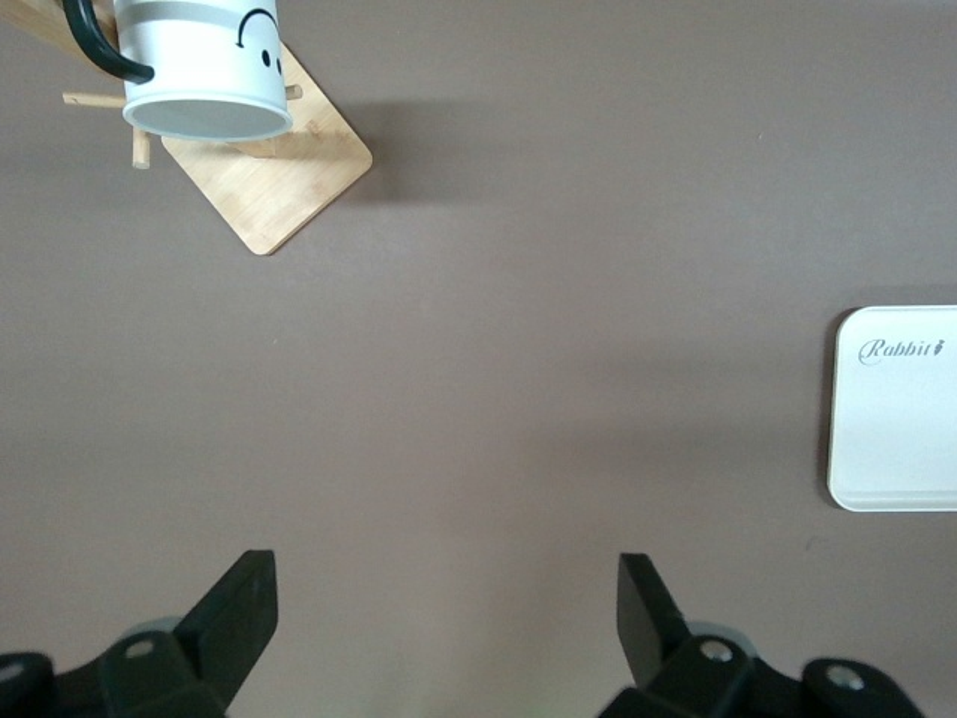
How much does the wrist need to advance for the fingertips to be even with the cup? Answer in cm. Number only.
16
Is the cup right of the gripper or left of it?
left
